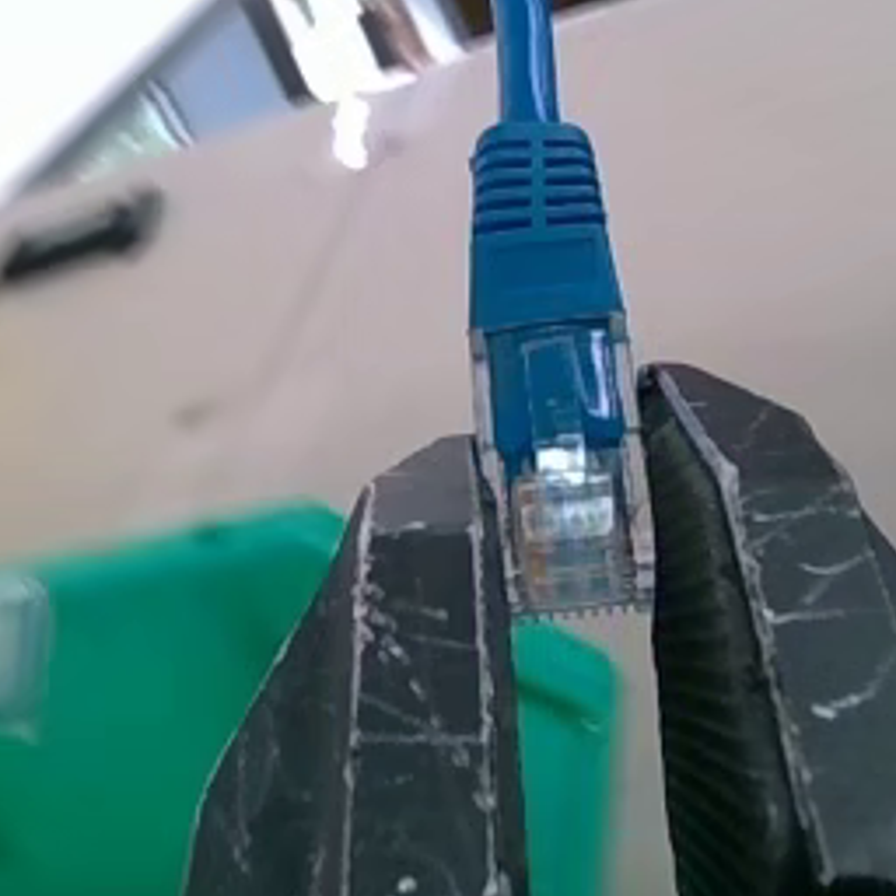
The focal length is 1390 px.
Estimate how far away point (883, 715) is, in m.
0.063
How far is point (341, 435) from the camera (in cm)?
40.2
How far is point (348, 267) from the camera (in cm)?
50.6
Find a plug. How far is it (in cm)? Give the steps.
Location: (554, 372)
Edge pixels: (474, 377), (630, 358)
Size in the image = √((630 - 474)² + (377 - 358)²) = 157 px
Actual size ≈ 1.1 cm
Distance = focal length · actual size / size in the image = 1390 · 1.1 / 157 = 9.7 cm
